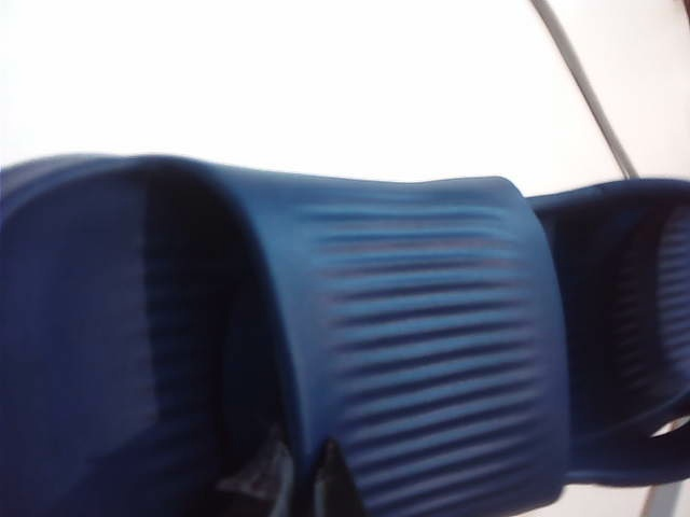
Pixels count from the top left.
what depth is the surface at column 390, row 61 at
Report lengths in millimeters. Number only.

235

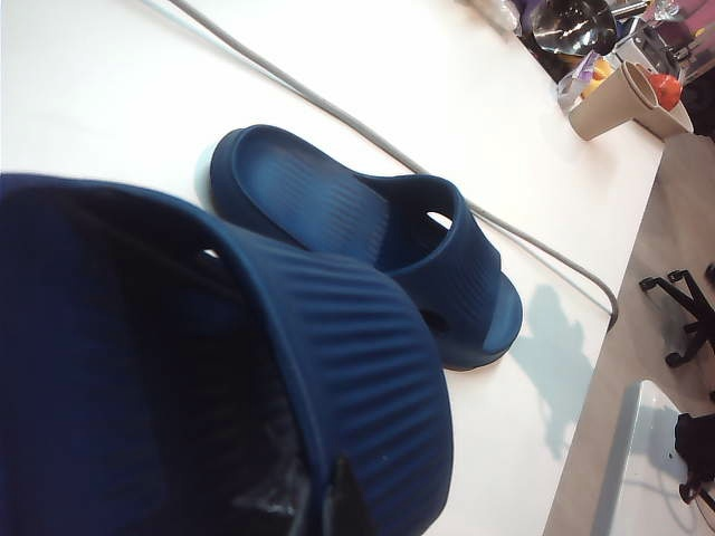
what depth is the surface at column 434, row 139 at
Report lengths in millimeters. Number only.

535

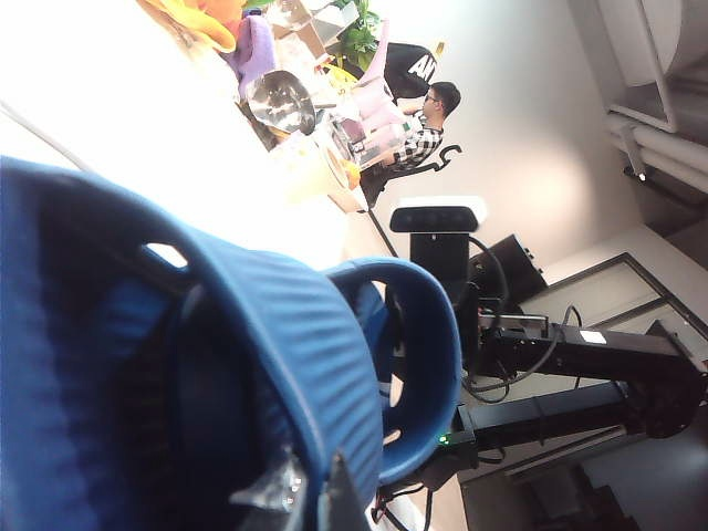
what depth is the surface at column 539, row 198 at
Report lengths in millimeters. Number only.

4477

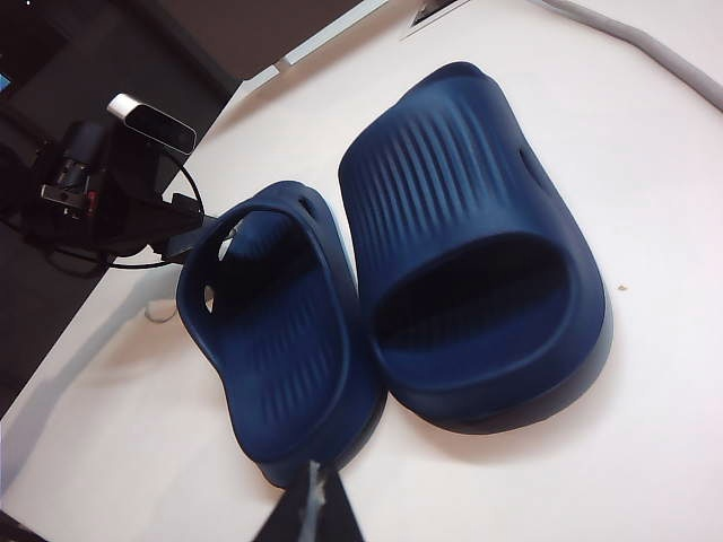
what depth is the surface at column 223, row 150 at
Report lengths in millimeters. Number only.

804

